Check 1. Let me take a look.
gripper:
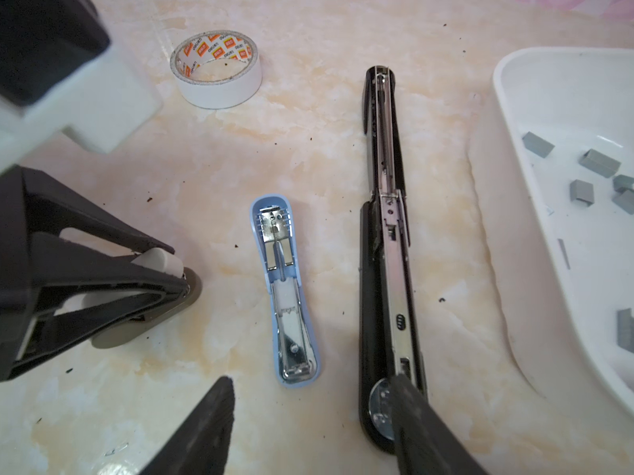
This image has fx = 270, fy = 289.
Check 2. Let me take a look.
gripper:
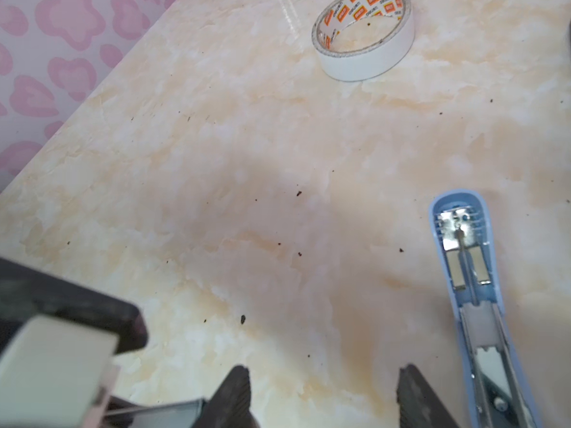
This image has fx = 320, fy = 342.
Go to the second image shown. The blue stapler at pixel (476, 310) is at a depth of 15.0 cm.
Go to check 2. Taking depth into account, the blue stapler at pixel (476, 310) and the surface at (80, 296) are 15.9 cm apart.
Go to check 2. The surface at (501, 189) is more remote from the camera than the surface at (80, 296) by 10.8 cm.
